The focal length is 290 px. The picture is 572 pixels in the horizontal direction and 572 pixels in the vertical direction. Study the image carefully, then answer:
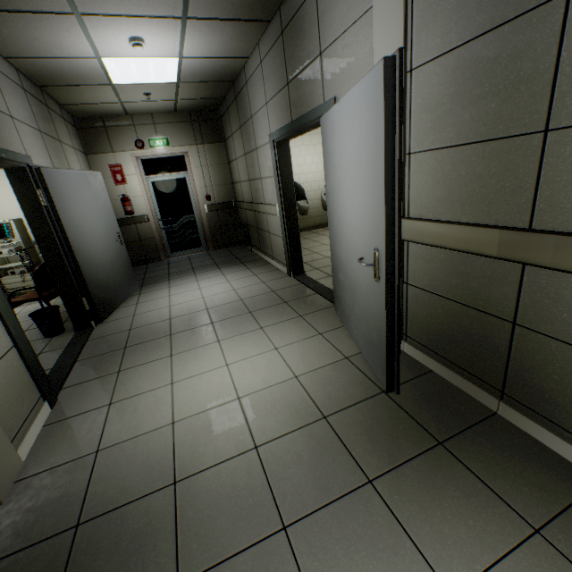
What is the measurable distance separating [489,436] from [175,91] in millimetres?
6509

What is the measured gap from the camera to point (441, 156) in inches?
69.9

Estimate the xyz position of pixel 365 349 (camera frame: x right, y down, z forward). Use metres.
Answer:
(0.67, 0.54, 2.41)

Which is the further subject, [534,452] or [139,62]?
[139,62]

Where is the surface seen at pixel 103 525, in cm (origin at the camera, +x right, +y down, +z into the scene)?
(-97, 126, 151)

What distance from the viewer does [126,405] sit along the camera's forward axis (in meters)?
2.37

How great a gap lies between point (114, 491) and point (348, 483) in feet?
4.45

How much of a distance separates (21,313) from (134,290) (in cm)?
192

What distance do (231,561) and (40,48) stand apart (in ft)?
16.6

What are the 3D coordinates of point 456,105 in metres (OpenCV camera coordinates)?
(0.96, -1.02, 1.62)

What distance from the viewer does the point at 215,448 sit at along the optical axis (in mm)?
1867

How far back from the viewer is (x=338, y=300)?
10.4 ft

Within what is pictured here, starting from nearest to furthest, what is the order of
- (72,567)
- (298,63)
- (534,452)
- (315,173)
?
(72,567) → (534,452) → (298,63) → (315,173)

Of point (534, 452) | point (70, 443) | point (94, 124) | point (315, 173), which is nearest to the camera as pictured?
point (534, 452)

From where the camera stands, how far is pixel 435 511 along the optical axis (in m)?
1.37

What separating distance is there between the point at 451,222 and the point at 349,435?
149cm

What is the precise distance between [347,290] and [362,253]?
25.8 inches

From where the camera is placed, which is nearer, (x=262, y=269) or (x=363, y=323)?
(x=363, y=323)

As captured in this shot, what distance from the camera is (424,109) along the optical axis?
1805mm

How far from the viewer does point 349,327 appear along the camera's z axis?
2.87 meters

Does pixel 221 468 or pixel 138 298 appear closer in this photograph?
pixel 221 468

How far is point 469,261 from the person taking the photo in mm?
1777

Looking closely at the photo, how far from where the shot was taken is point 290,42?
3.10 metres
